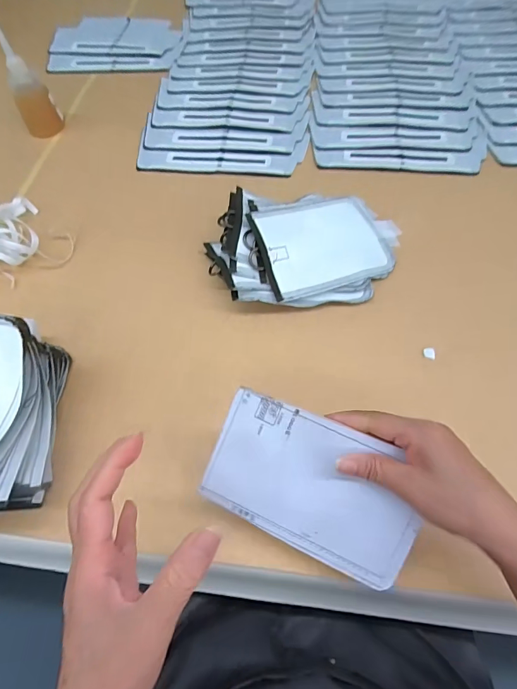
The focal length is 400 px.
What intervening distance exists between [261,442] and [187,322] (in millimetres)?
217

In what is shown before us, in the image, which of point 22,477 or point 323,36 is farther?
point 323,36

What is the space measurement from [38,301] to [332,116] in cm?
57.3

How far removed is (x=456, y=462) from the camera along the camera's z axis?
0.928 feet

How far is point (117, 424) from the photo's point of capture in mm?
436

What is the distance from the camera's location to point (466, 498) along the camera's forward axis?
0.904ft

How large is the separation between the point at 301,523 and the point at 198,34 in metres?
0.992

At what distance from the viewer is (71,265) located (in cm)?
55.9

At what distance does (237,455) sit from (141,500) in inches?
4.53

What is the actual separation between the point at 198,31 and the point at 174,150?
40.1cm

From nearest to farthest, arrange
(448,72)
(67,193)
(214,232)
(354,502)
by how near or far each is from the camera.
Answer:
(354,502)
(214,232)
(67,193)
(448,72)

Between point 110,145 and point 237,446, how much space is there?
1.981 ft

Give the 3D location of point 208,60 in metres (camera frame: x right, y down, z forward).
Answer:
(-0.101, -0.578, 0.814)

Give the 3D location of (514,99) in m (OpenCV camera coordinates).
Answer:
(0.452, -0.433, 0.707)

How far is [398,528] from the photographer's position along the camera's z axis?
32.4cm

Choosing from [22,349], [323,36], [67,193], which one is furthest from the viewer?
[323,36]

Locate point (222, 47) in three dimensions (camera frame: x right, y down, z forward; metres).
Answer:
(-0.076, -0.621, 0.837)

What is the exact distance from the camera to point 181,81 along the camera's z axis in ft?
2.561

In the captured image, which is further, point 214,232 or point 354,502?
point 214,232

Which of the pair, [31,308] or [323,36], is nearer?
[31,308]

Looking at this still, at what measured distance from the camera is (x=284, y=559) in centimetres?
37.0

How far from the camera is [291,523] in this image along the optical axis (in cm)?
34.2

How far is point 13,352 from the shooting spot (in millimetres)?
373
